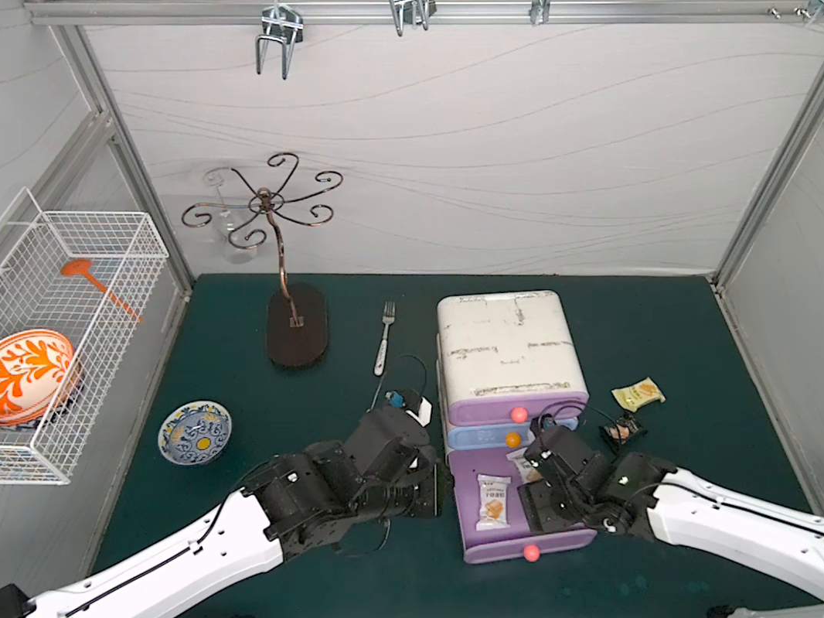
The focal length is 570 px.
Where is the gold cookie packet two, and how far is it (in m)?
(633, 397), 1.031 m
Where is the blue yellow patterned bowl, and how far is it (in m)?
(195, 432), 0.975 m
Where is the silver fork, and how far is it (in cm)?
(388, 315), 116.2 cm
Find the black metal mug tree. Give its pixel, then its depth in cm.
(296, 322), 112.9 cm
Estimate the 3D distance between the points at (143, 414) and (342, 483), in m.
0.70
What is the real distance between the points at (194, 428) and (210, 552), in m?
0.56
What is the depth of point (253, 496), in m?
0.50
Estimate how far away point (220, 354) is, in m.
1.09
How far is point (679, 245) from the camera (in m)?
1.21
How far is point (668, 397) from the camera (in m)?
1.03
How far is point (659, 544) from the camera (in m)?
0.58
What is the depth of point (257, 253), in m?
1.06
